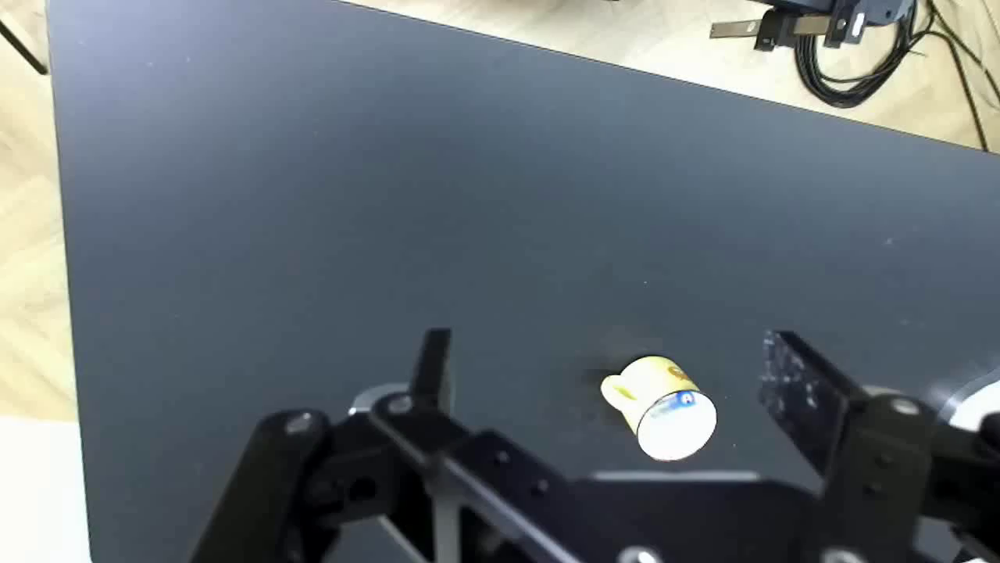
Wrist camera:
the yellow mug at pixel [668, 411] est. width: 0.122 metres.
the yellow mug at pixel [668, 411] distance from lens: 0.638 metres.
